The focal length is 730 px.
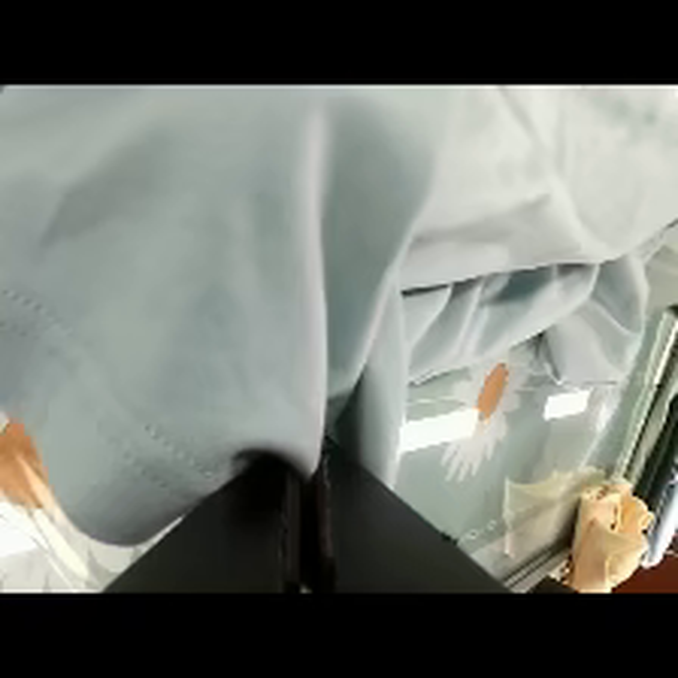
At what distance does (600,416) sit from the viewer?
0.69 metres

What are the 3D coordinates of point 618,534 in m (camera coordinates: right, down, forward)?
(0.296, 0.180, 0.711)

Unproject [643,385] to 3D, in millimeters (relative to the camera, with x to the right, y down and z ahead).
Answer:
(357, 38, 793)

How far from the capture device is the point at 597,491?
75.6cm

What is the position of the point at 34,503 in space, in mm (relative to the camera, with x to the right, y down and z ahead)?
(-81, 44, 208)

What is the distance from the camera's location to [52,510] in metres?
0.21

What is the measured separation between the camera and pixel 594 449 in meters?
0.71

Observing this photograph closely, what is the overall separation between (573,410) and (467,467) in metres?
0.19

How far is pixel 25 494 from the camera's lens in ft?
0.67

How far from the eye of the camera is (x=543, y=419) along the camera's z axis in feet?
1.83

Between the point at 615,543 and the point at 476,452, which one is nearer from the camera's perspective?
the point at 476,452

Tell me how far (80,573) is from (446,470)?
26.6 cm

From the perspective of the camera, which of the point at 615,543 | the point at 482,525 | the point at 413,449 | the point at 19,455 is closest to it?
the point at 19,455

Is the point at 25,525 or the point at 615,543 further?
the point at 615,543

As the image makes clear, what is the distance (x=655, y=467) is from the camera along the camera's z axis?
876mm

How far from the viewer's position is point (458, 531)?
49.6 centimetres

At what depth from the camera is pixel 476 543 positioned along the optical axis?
0.53 metres

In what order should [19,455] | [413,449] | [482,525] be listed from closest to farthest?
[19,455] < [413,449] < [482,525]

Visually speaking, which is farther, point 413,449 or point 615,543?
point 615,543

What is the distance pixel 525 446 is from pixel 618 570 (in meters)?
0.26

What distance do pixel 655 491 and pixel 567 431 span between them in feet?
1.09

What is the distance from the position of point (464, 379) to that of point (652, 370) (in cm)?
47.7
